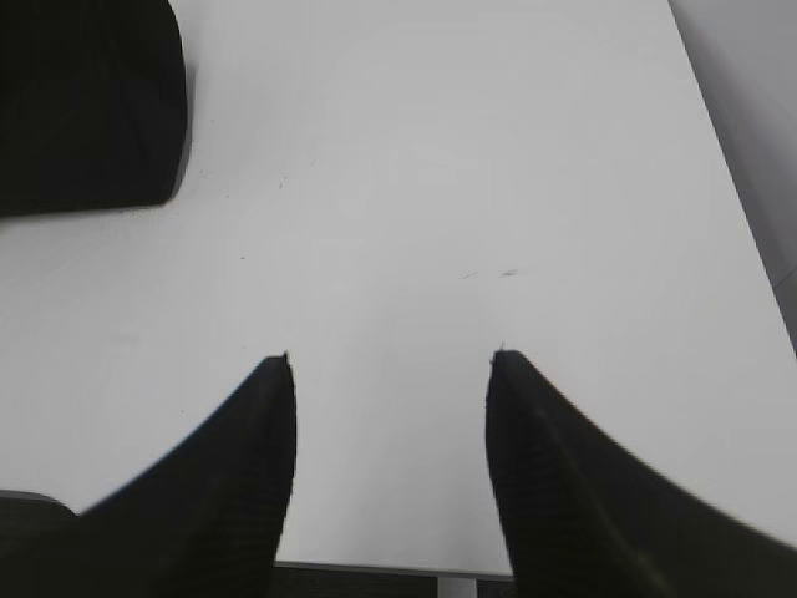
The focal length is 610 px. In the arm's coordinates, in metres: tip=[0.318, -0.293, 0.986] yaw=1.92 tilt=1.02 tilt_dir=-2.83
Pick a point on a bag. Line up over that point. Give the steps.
Bag: at (87, 100)
Spot straight below the gripper: (366, 577)
Gap right in the image ≈ -0.158 m
Gap up in the image ≈ 0.225 m
Image right, in the arm's axes = (cos(yaw), sin(yaw)) = (cos(1.92), sin(1.92)) = (-0.342, 0.940)
Image up, in the arm's axes = (-sin(yaw), cos(yaw)) = (-0.940, -0.342)
Move = gap right × image right + gap up × image up = -0.158 × (-0.342, 0.940) + 0.225 × (-0.940, -0.342) = (-0.157, -0.225) m
Target = tip + move = (0.318, -0.293) + (-0.157, -0.225) = (0.161, -0.518) m
Distance to move = √((-0.157)² + (-0.225)²) = 0.274 m
Lined up before the move (within 0.02 m)? 0.274 ≥ 0.02, so no
